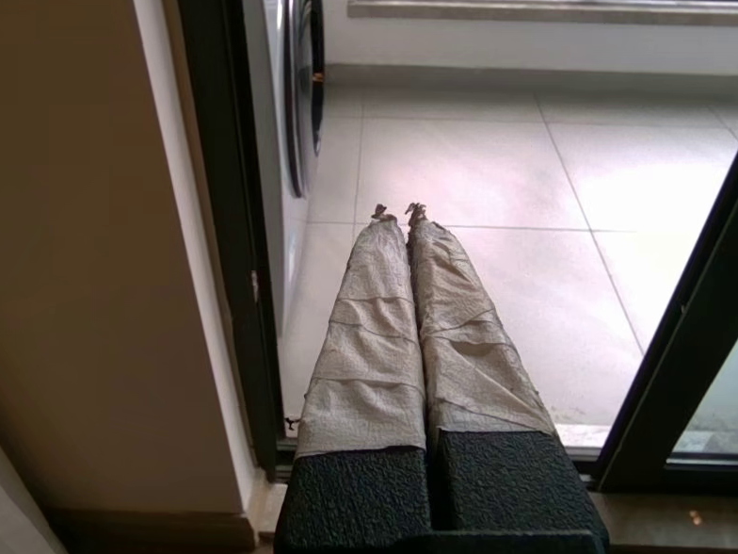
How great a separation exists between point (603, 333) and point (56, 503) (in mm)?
1066

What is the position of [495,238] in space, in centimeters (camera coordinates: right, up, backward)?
(31.6, 9.5, -151.3)

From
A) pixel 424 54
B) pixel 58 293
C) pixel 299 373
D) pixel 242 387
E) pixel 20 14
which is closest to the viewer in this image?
pixel 20 14

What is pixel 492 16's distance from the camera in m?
2.048

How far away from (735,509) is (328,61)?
180.9cm

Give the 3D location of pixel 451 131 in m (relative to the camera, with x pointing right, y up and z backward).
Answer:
(0.256, 0.449, -1.874)

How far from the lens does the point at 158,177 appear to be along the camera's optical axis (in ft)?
1.533

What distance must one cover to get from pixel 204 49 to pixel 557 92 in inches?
71.00

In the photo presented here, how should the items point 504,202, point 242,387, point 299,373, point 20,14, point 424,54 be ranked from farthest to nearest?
point 424,54 > point 504,202 > point 299,373 > point 242,387 > point 20,14

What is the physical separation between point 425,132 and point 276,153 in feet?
3.508

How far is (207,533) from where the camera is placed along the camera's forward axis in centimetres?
86.0

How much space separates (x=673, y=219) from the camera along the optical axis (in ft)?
5.237

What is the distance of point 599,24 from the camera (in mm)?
2051

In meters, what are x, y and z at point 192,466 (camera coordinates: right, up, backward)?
(-0.217, -0.235, -0.744)

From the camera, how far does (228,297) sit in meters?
0.677

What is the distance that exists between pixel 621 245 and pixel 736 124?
2.582ft

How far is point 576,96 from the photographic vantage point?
79.65 inches

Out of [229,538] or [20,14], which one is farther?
[229,538]

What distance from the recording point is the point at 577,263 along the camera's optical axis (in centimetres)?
145.8

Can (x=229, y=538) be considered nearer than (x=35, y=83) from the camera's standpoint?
No

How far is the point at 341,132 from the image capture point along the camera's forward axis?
1.909 metres

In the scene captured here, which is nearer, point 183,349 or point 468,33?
point 183,349

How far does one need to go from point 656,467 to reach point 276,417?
592 millimetres
